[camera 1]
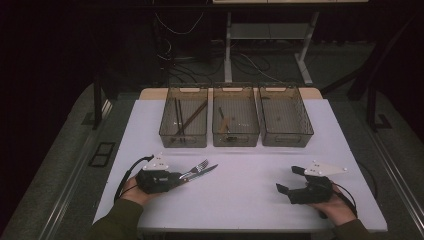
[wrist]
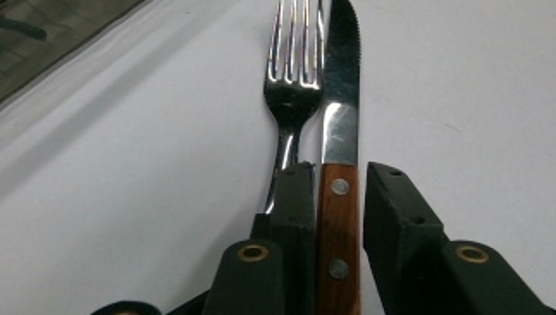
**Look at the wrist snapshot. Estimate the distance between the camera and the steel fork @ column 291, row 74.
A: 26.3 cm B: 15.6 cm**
B

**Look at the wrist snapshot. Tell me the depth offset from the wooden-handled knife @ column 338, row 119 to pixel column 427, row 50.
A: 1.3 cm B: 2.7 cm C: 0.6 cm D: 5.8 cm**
B

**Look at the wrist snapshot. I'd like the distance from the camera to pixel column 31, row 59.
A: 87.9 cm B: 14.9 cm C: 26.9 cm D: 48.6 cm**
B

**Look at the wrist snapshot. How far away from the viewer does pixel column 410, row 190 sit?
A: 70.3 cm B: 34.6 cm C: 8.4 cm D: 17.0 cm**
C

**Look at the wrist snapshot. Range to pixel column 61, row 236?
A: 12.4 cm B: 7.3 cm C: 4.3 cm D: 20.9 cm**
A

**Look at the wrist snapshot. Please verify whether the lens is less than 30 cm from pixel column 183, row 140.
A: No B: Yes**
B

